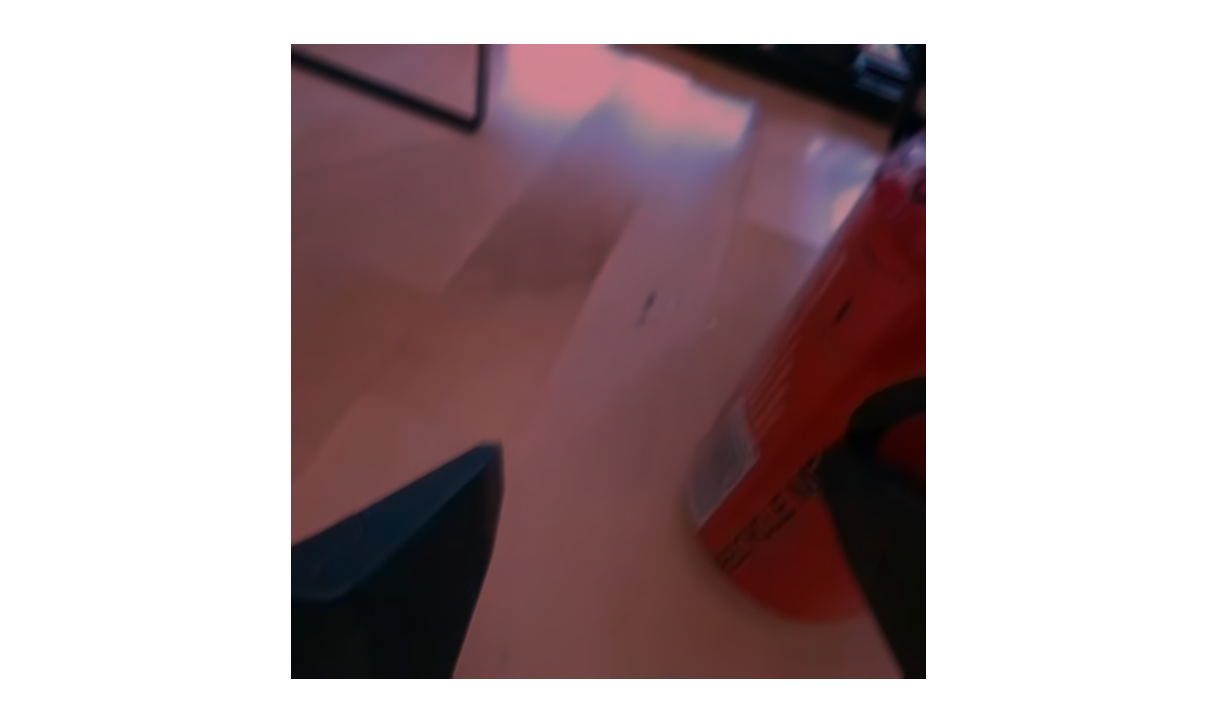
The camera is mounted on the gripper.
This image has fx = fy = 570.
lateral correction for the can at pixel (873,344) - Right.
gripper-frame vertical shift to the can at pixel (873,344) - 2.6 centimetres up.
